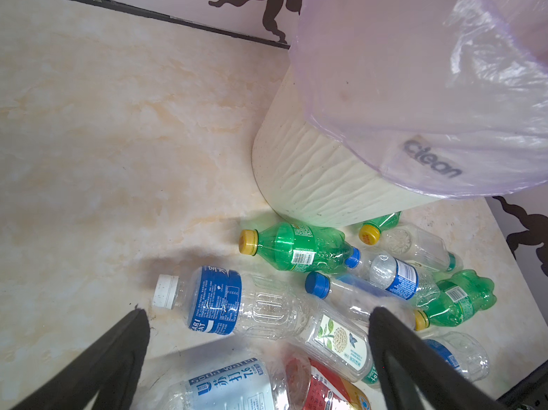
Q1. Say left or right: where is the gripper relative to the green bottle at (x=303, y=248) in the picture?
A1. Left

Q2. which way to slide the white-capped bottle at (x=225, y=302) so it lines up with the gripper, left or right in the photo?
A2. Right

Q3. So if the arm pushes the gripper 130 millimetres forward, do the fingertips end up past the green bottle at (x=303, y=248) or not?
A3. No

